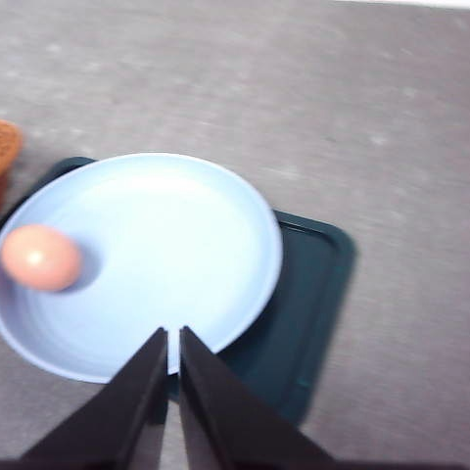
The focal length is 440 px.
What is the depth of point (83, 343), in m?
0.284
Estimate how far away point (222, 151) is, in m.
0.404
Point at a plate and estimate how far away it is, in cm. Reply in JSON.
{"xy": [177, 239], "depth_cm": 33.1}
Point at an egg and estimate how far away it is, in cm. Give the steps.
Location: (40, 257)
Edges: (2, 244), (79, 270)
Apparent span = √((79 - 2)² + (270 - 244)²) = 81 px
Physical span ≈ 5.4 cm
Distance = focal length · physical span / apparent span = 440 · 5.4 / 81 = 29.3 cm
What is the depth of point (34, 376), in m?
0.281
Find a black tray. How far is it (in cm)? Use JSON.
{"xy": [277, 356], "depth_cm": 26.9}
